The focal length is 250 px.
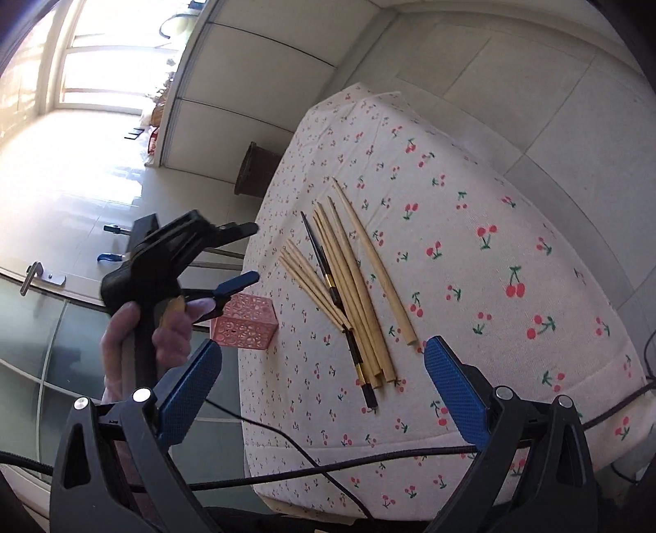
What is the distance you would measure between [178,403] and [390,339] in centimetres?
16.0

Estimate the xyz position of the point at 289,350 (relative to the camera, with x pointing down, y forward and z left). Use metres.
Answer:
(0.113, 0.348, 0.049)

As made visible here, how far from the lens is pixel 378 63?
2.506ft

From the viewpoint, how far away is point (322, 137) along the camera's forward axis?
1.221 feet

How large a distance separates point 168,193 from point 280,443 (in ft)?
3.845

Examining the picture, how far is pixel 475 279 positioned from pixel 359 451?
176 mm

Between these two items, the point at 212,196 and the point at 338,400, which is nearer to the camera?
the point at 338,400

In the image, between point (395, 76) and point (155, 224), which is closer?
point (155, 224)

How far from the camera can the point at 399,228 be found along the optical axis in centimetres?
20.3

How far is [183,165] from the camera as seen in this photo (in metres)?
1.136

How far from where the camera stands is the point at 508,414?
0.052 metres

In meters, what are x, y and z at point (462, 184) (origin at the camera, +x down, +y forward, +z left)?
(-0.061, 0.151, -0.098)

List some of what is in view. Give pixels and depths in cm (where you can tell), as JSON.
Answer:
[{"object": "dark stool", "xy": [256, 172], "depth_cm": 99.9}, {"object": "holder", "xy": [244, 324], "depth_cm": 37.9}, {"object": "handle", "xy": [30, 277]}, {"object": "chopsticks", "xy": [353, 287], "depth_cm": 24.0}]

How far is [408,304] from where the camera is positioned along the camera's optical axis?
0.593 ft

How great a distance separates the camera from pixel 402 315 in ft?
0.590

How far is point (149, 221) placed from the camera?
236 millimetres

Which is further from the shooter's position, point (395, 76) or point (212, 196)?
point (212, 196)

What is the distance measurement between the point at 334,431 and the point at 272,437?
0.645 ft
